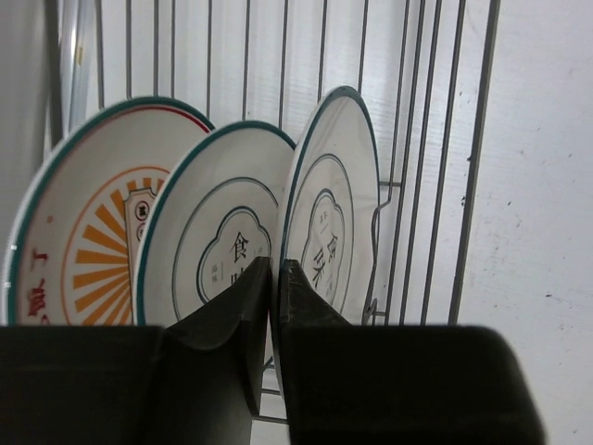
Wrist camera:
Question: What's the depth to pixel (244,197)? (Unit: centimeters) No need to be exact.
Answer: 24 centimeters

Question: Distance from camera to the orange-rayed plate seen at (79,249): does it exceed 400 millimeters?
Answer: No

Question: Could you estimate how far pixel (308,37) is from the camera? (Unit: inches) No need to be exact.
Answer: 12 inches

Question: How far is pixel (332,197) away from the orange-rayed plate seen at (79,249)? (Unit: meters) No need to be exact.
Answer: 0.13 meters

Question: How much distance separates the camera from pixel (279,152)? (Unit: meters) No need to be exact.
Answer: 0.25 meters

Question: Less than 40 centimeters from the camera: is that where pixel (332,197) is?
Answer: Yes

